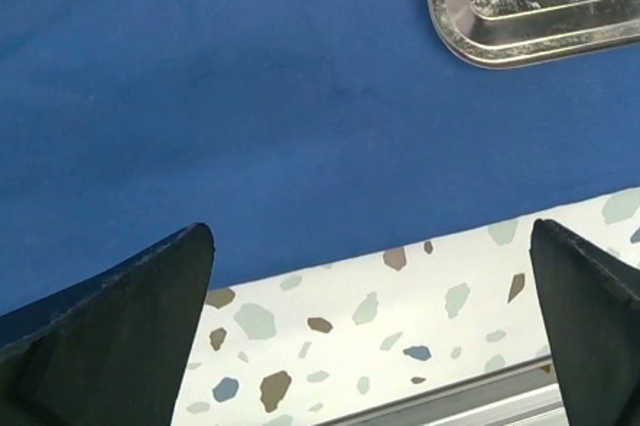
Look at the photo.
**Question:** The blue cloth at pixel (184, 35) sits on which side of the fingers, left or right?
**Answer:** left

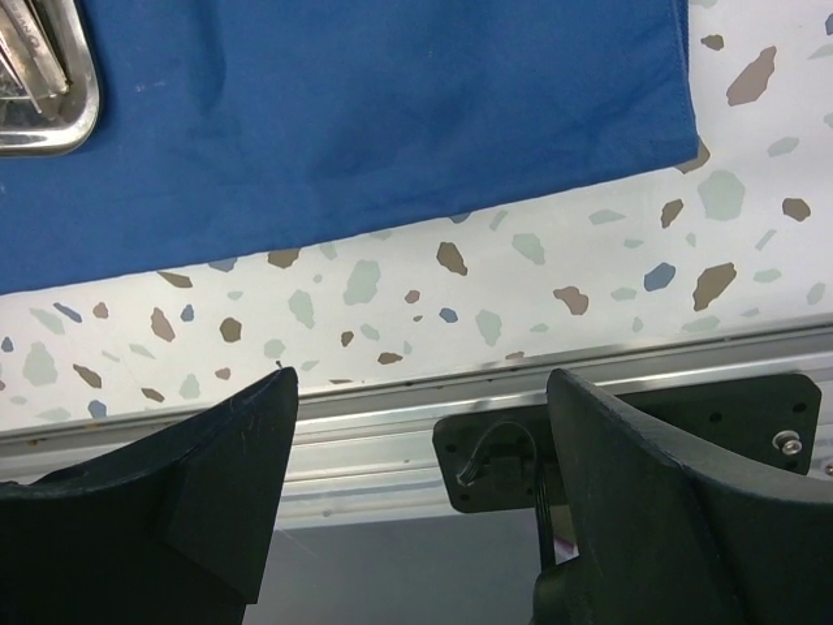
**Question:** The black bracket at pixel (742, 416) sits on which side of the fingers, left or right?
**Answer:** right

